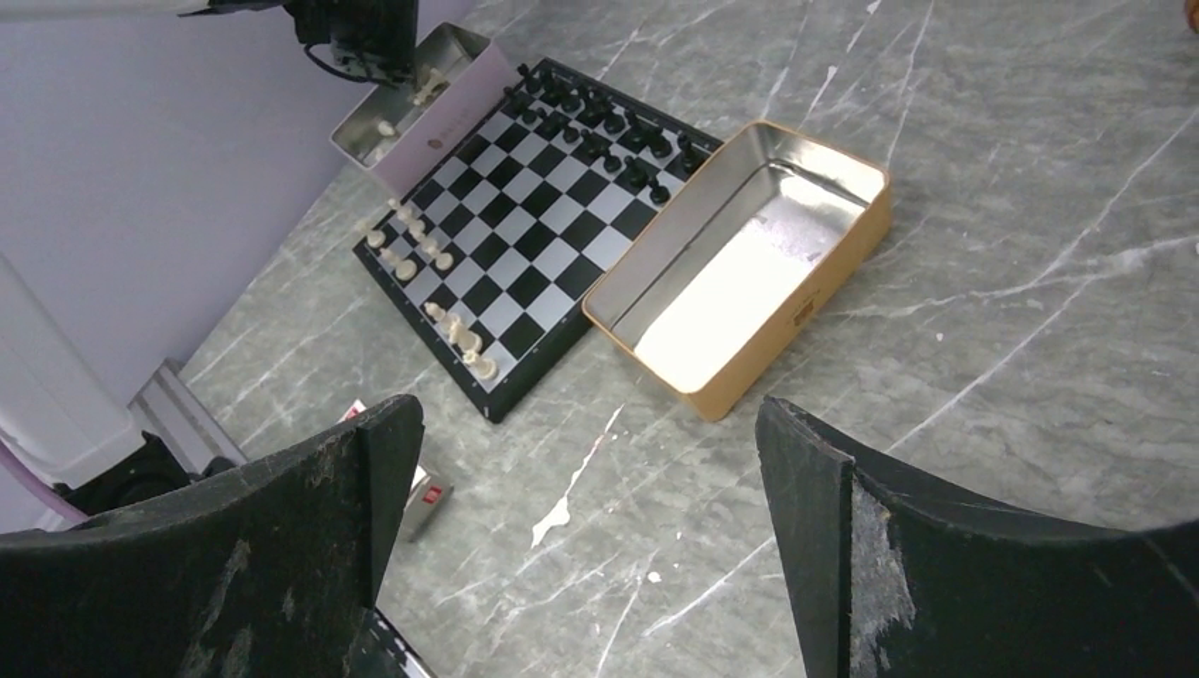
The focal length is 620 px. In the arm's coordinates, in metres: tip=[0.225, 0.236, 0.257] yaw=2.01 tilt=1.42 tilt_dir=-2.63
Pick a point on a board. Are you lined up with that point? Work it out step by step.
Board: at (535, 218)
Going straight down, the gripper lands at: (770, 574)
Offset right in the image ~ -0.160 m
Offset up in the image ~ 0.296 m
Image right, in the arm's axes = (cos(yaw), sin(yaw)) = (cos(2.01), sin(2.01)) = (-0.425, 0.905)
Image up, in the arm's axes = (-sin(yaw), cos(yaw)) = (-0.905, -0.425)
Move = offset right * image right + offset up * image up = -0.160 * (-0.425, 0.905) + 0.296 * (-0.905, -0.425) = (-0.200, -0.271) m
Goal = tip + move = (0.225, 0.236) + (-0.200, -0.271) = (0.025, -0.035) m
Distance to move = sqrt((-0.200)**2 + (-0.271)**2) = 0.337 m
Lined up (within 0.02 m)? 0.337 >= 0.02, so no
